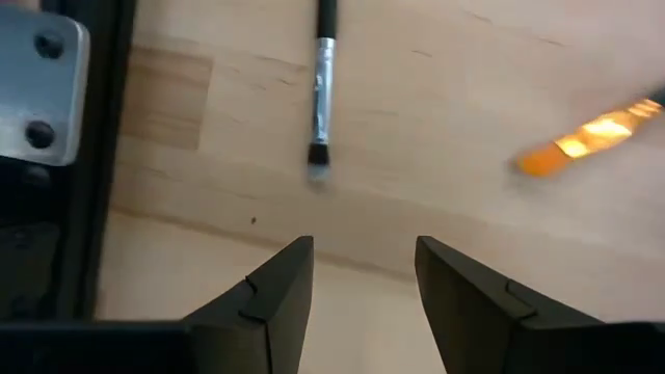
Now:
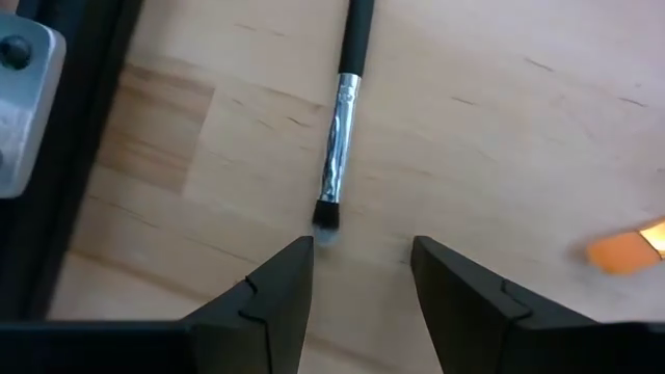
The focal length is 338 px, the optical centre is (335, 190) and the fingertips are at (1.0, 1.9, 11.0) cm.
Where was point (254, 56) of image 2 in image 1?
[243, 29]
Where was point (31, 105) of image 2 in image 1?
[71, 87]
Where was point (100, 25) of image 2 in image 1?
[109, 13]
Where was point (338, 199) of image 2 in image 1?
[326, 141]
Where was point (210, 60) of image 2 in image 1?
[207, 37]
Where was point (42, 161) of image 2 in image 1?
[85, 130]
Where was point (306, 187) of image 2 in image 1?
[298, 134]
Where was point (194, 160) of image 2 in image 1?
[204, 122]
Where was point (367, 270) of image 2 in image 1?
[355, 196]
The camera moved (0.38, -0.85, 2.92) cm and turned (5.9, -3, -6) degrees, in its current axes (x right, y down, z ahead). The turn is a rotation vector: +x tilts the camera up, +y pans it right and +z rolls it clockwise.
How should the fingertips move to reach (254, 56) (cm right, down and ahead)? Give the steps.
Match in image 1: (243, 29)
Lens distortion: small
Without the rotation = (243, 29) rotated by (-5.9, 3, 6) degrees = (280, 64)
Shift in x = 280 - 254 = 26 px
Pixels from centre = 280 - 335 = -55 px
Depth = (focal length * move right - pixels from centre * move ahead) / shift = (338 * 0.38 - (-55) * 2.92) / 26 = (128.44 - (-160.6)) / 26 = 289.04 / 26 = 11.1 cm
Right of the camera = (x - centre x) * depth / focal length = (254 - 335) * 11.1 / 338 = -2.7 cm
Down from the camera = (y - centre y) * depth / focal length = (56 - 190) * 11.1 / 338 = -4.4 cm
From the fingertips = (right, down, depth) - fingertips = (-2.7, -4.4, 11.1) - (1.0, 1.9, 11.0) = (-3.7, -6.3, 0.1) cm
Between the fingers? no
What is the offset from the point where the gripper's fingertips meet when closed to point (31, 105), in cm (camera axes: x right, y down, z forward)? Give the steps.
Match in image 1: (71, 87)
Lens distortion: small
Without the rotation = (71, 87) rotated by (-5.9, 3, 6) degrees = (115, 103)
Shift in x = 115 - 31 = 84 px
Pixels from centre = 115 - 335 = -220 px
Depth = (focal length * move right - pixels from centre * move ahead) / shift = (338 * 0.38 - (-220) * 2.92) / 84 = (128.44 - (-642.4)) / 84 = 770.84 / 84 = 9.2 cm
Right of the camera: about -8.4 cm
Down from the camera: about -2.3 cm
From the fingertips = (right, down, depth) - fingertips = (-8.4, -2.3, 9.2) - (1.0, 1.9, 11.0) = (-9.4, -4.2, -1.8) cm
Between the fingers? no
